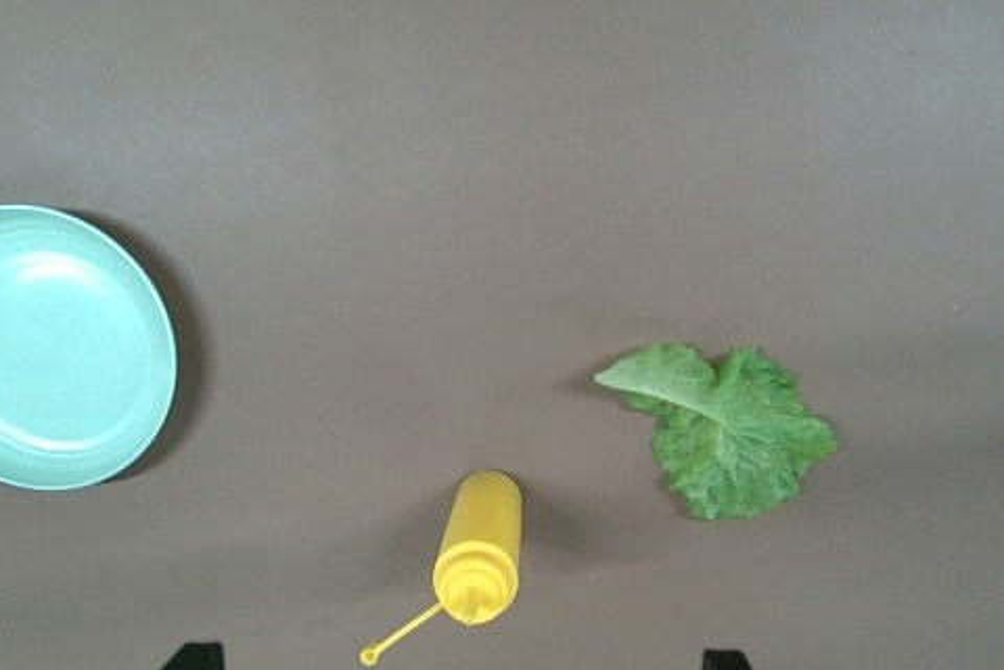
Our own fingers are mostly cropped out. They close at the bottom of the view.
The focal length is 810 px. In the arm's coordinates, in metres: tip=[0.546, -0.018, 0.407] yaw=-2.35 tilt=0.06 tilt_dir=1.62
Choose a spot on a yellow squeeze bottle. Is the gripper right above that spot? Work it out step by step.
Yellow squeeze bottle: pixel (480, 551)
Where the gripper would land: (527, 362)
Offset right in the picture: about -0.024 m
Offset up in the picture: about -0.085 m
Picture right, in the arm's axes = (cos(yaw), sin(yaw)) = (cos(-2.35), sin(-2.35)) = (-0.703, -0.711)
Picture up, in the arm's axes = (-sin(yaw), cos(yaw)) = (0.711, -0.703)
Move = offset right * picture right + offset up * picture up = -0.024 * (-0.703, -0.711) + (-0.085) * (0.711, -0.703) = (-0.044, 0.077) m
Target = tip + move = (0.546, -0.018) + (-0.044, 0.077) = (0.502, 0.059) m
Distance to move = sqrt((-0.044)^2 + 0.077^2) = 0.089 m
Lined up (within 0.02 m)? 0.089 >= 0.02, so no
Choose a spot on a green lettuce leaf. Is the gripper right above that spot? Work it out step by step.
Green lettuce leaf: pixel (739, 440)
Where the gripper would land: (527, 362)
Offset right in the picture: about 0.145 m
Offset up in the picture: about -0.053 m
Picture right, in the arm's axes = (cos(yaw), sin(yaw)) = (cos(-2.35), sin(-2.35)) = (-0.703, -0.711)
Picture up, in the arm's axes = (-sin(yaw), cos(yaw)) = (0.711, -0.703)
Move = offset right * picture right + offset up * picture up = 0.145 * (-0.703, -0.711) + (-0.053) * (0.711, -0.703) = (-0.140, -0.066) m
Target = tip + move = (0.546, -0.018) + (-0.140, -0.066) = (0.406, -0.084) m
Distance to move = sqrt((-0.140)^2 + (-0.066)^2) = 0.155 m
Lined up (within 0.02 m)? 0.155 >= 0.02, so no
